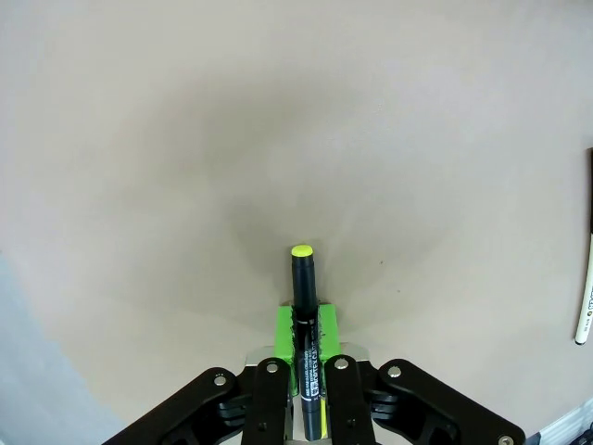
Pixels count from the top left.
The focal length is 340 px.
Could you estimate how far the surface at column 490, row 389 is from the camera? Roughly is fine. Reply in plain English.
Approximately 7 inches.

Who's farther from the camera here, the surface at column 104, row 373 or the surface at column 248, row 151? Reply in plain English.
The more distant is the surface at column 104, row 373.

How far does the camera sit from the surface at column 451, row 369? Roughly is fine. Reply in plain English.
That's 7 inches.

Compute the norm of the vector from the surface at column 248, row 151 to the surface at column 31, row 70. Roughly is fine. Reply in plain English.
roughly 5 inches

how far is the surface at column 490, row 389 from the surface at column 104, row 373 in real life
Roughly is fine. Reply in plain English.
They're about 10 inches apart.

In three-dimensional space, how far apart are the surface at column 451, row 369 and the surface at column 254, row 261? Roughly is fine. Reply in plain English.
My estimate is 5 inches.

